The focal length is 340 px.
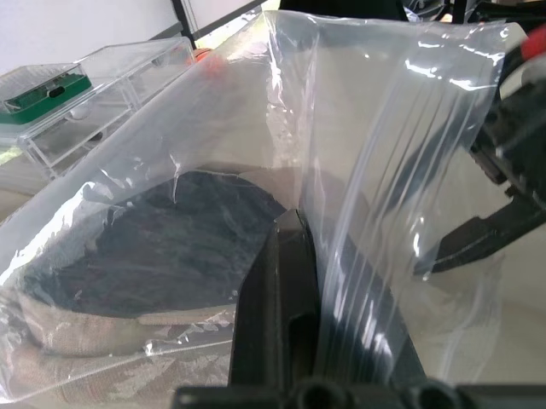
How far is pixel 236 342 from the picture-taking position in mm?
61

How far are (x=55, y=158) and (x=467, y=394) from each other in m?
0.406

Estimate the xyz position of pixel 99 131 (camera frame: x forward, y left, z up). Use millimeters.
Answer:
(384, 197, 87)

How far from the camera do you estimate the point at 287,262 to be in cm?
6.8

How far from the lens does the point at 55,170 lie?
354 mm

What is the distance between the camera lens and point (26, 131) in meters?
0.332

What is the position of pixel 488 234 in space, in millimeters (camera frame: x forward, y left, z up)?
(146, -94, -12)

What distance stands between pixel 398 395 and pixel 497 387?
13 mm

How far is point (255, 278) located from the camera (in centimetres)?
6.7

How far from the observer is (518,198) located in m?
0.137

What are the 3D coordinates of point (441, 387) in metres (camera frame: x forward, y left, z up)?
(0.047, -0.024, -0.025)

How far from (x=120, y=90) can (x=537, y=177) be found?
42.9 centimetres

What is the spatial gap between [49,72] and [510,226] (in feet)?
1.538

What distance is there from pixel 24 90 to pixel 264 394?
429 mm

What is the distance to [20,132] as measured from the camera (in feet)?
1.085

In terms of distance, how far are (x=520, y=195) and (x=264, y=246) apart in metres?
0.120

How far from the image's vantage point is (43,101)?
36.0cm

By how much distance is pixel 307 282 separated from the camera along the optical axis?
0.066 metres
